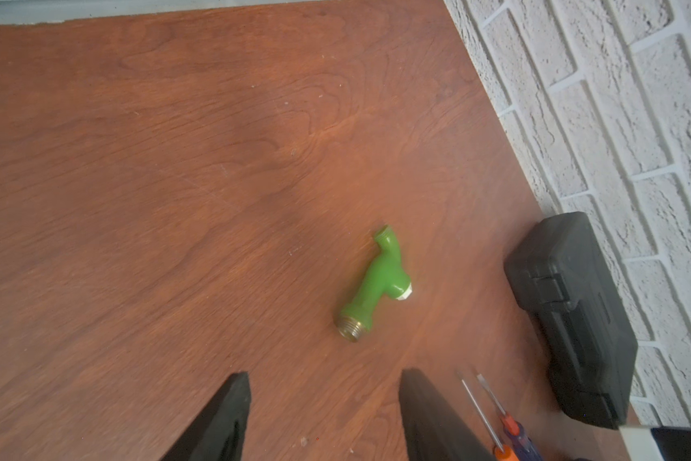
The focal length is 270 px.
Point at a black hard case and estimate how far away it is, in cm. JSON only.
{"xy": [558, 275], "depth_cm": 34.2}
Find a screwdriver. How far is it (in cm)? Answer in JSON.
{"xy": [504, 416], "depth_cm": 32.3}
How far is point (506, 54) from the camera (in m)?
0.474
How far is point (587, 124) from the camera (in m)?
0.445
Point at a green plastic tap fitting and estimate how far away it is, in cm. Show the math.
Pixel: (386, 280)
Edge pixels: (359, 337), (399, 249)
Size in pixels = √((399 − 359)² + (337 − 249)²) = 97 px
Physical size ≈ 8.5 cm
Depth = focal length × physical size ÷ size in pixels = 270 × 8.5 ÷ 97 = 23.7 cm
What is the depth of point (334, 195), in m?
0.257
